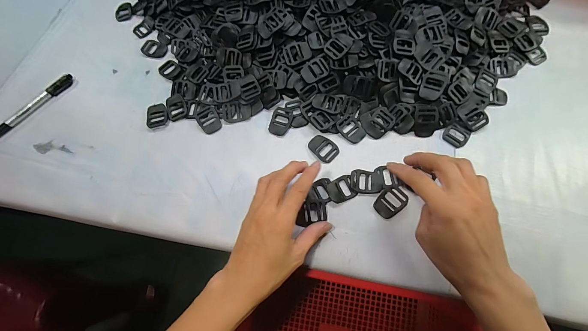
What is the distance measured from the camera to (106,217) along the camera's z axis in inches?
12.88

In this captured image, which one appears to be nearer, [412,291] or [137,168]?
[412,291]

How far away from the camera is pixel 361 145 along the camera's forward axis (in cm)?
34.4

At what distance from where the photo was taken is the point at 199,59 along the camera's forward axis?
0.40 metres

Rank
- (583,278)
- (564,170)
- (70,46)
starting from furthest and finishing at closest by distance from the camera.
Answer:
(70,46) → (564,170) → (583,278)

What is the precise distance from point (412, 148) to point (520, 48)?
23.8 centimetres

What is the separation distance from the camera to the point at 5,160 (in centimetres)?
36.6

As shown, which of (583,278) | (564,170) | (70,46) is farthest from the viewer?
(70,46)

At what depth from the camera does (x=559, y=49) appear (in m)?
0.39

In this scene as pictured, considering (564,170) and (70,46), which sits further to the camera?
(70,46)

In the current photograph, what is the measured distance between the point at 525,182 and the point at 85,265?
4.555ft

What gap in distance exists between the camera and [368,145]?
0.34m

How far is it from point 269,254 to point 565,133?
16.09 inches

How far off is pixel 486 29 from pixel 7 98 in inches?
29.01

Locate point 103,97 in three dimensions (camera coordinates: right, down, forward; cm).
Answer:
(-28.7, -10.2, 39.5)

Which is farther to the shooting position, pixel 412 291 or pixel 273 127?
pixel 273 127

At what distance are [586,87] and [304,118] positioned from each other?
0.40 m

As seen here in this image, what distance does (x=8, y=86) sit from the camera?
0.41 m

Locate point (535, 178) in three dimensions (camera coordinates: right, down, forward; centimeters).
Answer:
(30.0, 1.6, 32.6)

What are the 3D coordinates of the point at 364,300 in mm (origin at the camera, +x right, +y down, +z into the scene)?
(106, 203, 395)

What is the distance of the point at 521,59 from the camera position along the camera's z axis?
1.251 feet

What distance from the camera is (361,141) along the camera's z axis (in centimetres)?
34.6

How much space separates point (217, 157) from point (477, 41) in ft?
1.31
